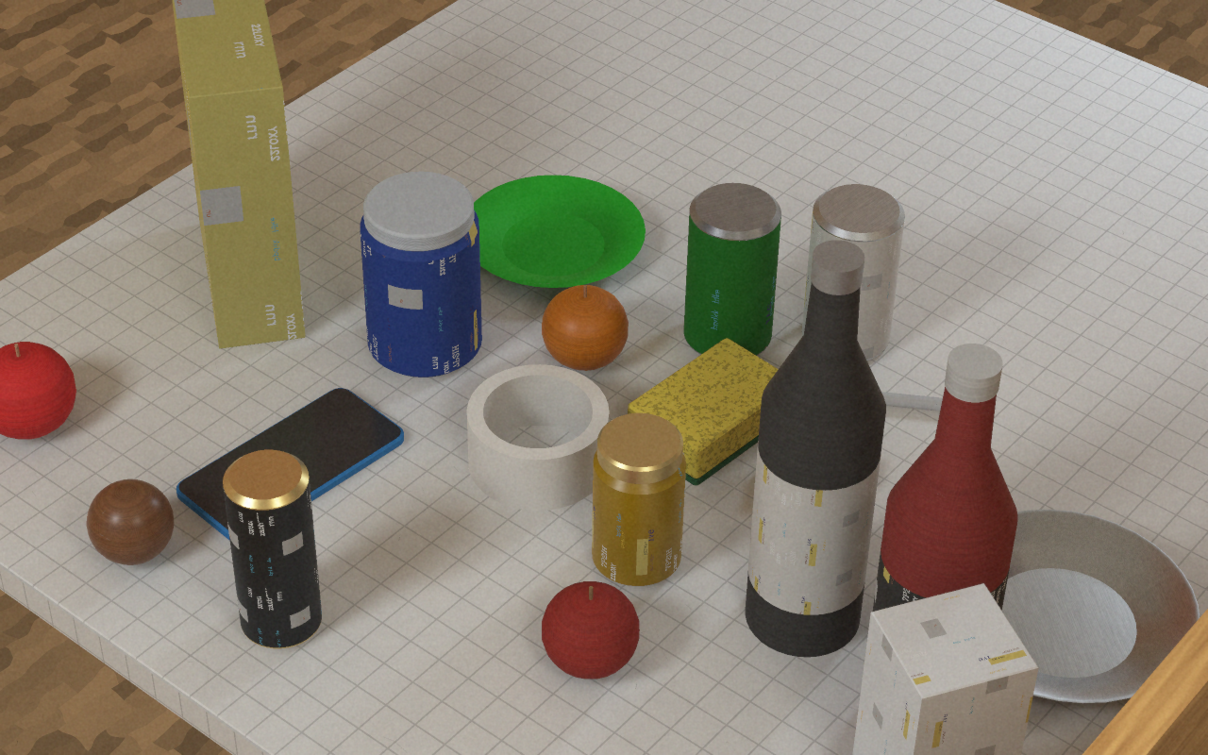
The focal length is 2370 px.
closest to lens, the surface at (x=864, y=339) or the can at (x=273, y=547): the can at (x=273, y=547)
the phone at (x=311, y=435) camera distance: 1.7 m
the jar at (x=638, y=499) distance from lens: 1.5 m
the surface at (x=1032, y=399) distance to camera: 1.7 m
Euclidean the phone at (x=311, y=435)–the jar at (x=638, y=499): 0.3 m
